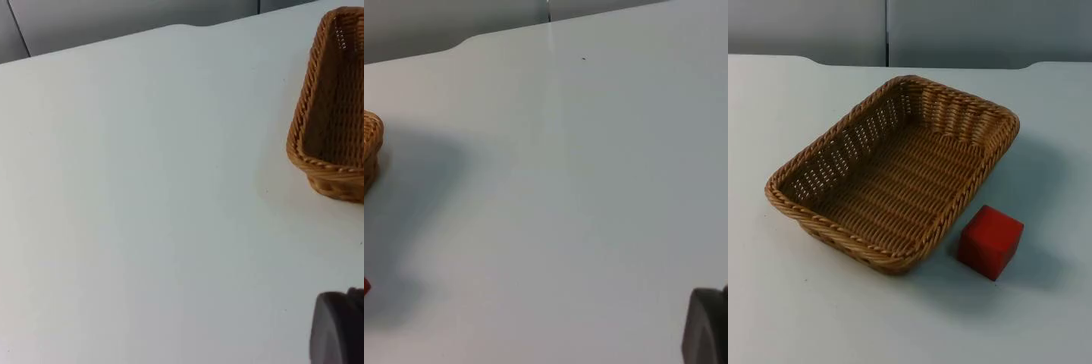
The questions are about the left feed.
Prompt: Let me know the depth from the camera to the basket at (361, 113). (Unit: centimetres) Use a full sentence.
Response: Along the camera's viewing axis, the basket at (361, 113) is 57.5 cm out.

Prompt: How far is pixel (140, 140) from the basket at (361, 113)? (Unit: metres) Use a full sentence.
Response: As the crow flies, pixel (140, 140) to the basket at (361, 113) is 0.274 m.

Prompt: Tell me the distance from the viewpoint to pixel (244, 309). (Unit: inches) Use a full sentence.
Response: Pixel (244, 309) lies at roughly 16.9 in from the camera.

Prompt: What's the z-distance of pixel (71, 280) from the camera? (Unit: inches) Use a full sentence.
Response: Pixel (71, 280) has a depth from the camera of 18.5 in.

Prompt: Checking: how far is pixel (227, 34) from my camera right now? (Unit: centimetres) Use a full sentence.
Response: In camera coordinates, pixel (227, 34) has a depth of 74.0 cm.

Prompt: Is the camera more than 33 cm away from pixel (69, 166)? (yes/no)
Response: Yes

